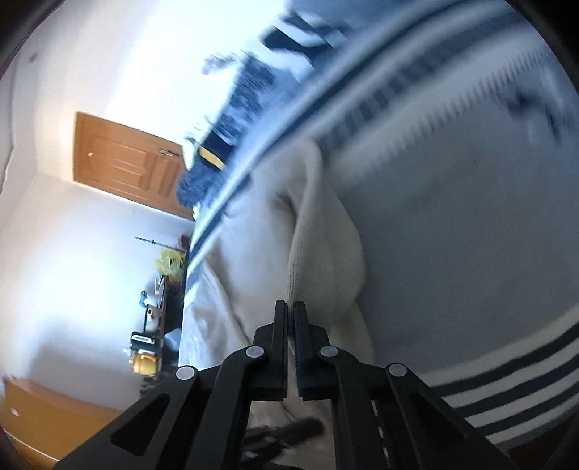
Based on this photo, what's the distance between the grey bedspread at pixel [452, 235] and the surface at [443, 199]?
They're about 4 centimetres apart.
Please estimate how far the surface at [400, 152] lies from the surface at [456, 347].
They're about 23 centimetres apart.
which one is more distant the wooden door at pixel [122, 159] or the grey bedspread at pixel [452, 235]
The wooden door sits farther back.
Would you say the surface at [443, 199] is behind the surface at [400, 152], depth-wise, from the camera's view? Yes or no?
No.
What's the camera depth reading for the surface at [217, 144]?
I'd estimate 88 centimetres.
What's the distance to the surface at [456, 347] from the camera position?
13 centimetres, roughly.
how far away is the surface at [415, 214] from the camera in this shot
20 centimetres or so.
